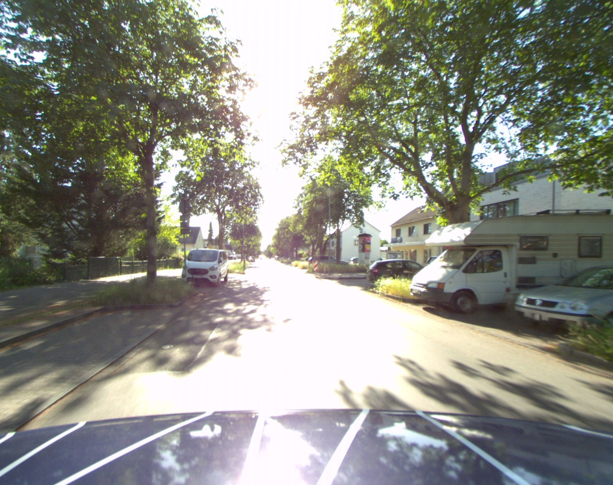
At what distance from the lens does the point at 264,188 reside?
24168mm

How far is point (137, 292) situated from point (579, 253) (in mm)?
12551

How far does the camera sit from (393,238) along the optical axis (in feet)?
148

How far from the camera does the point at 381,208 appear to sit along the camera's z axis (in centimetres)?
1676

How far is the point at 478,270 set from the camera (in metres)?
10.3

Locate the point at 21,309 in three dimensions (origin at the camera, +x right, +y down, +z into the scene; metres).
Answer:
(-7.64, 1.79, 7.00)

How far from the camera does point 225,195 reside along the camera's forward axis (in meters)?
24.1

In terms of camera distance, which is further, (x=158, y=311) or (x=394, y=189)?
(x=394, y=189)

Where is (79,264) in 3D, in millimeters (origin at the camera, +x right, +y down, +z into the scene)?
(-12748, 1173, 15244)

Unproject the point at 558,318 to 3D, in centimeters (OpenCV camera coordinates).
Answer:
(477, 149, 653)

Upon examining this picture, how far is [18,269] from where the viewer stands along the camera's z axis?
11158mm

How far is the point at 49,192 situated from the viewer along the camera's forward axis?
1281 cm

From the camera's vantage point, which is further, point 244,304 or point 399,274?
point 399,274

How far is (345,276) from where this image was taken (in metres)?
25.2

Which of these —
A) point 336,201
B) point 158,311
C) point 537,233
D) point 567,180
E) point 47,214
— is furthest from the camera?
point 336,201

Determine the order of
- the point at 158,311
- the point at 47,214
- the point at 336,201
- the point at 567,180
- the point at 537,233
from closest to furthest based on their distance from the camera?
the point at 158,311
the point at 537,233
the point at 567,180
the point at 47,214
the point at 336,201

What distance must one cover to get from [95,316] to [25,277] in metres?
8.04

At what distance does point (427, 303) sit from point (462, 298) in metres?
0.90

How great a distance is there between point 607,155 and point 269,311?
9678 mm

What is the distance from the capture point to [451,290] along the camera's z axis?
9.03 meters

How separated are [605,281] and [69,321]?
1238 centimetres

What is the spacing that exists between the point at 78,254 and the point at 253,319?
12.6 metres

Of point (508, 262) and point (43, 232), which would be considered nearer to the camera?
point (508, 262)
